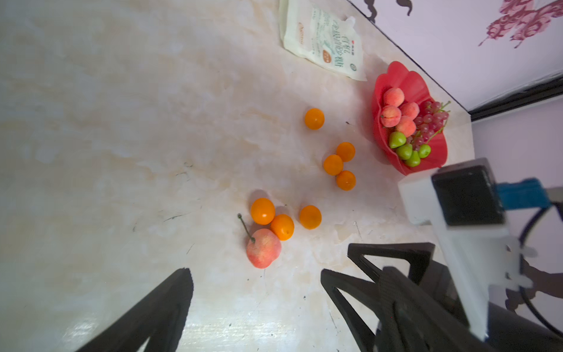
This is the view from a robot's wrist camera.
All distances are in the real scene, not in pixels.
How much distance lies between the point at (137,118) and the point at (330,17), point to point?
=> 405 millimetres
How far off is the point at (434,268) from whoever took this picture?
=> 154 millimetres
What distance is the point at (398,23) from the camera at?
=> 514 millimetres
